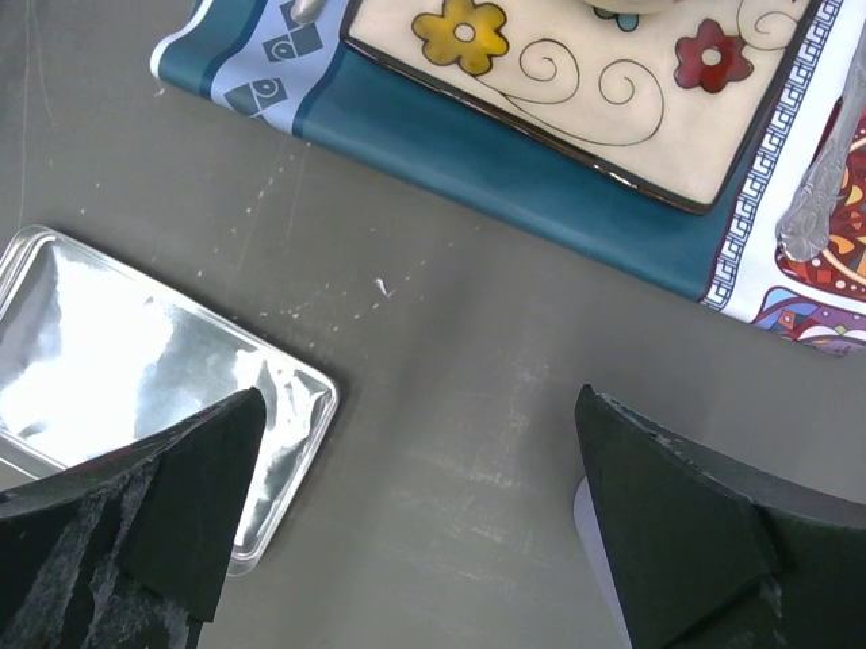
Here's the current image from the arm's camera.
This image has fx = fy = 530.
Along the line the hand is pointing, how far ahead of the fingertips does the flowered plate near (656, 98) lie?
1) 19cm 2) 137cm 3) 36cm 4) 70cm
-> 1) 19cm
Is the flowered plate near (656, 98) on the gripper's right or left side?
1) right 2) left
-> 1) right
